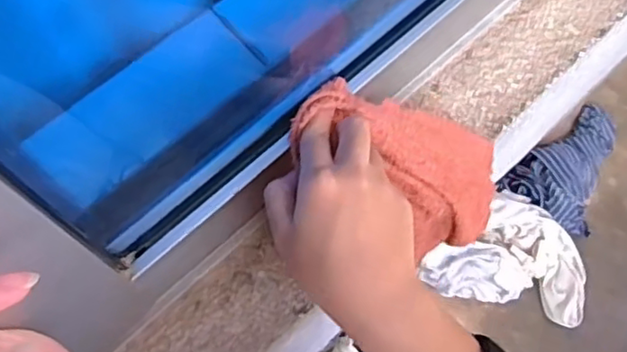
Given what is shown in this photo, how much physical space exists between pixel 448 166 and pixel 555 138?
113.1 centimetres

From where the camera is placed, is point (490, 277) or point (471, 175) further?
point (490, 277)

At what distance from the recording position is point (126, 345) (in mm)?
420

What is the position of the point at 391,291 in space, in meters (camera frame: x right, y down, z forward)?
(0.040, 0.059, 0.322)

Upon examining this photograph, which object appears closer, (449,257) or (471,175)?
(471,175)

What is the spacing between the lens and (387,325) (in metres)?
0.321

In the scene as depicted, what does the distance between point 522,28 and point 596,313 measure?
1.058 m

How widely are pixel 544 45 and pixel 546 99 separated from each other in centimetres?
97.2

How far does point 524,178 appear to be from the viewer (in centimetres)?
140.9

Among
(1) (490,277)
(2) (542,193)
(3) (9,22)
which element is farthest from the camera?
(2) (542,193)

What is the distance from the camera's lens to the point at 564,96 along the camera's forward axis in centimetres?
144.8

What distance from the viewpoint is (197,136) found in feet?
1.483

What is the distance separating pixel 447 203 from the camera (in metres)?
0.459

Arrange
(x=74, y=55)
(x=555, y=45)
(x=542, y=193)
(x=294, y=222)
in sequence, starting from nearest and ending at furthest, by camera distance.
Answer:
(x=294, y=222) < (x=74, y=55) < (x=555, y=45) < (x=542, y=193)

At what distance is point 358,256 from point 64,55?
0.258 metres

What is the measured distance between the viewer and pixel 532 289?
53.37 inches

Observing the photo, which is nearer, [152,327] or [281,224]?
[281,224]

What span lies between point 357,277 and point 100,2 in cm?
25.6

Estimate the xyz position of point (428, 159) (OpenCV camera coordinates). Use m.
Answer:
(0.079, -0.011, 0.436)

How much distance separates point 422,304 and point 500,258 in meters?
0.989

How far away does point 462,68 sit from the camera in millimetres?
509

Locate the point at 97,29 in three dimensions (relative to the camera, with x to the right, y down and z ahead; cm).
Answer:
(-15.1, -10.3, 44.2)

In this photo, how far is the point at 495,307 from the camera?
4.421 ft
